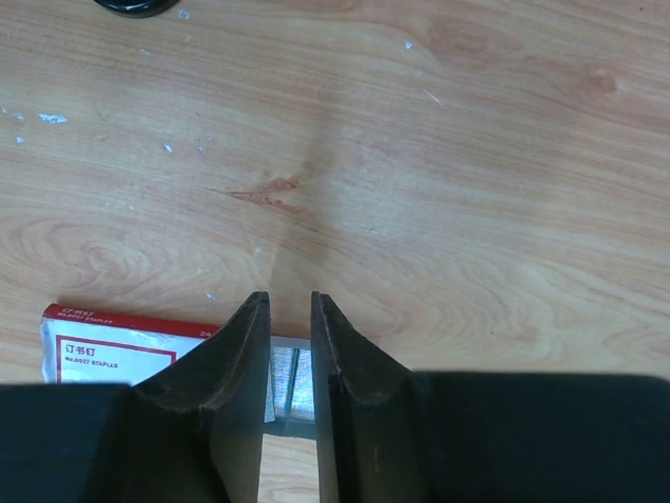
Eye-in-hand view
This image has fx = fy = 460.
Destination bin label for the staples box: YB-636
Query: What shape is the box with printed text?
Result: It is a rectangular box.
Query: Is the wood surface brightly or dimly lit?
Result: The wood surface is fairly brightly lit, with some soft shadows.
Query: Based on this wrist cam shot, is the red-and-white box at (121, 353) left of where the TCP is now? True or false?
Result: true
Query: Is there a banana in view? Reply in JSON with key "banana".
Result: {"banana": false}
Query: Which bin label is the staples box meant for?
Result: Bin YB-636
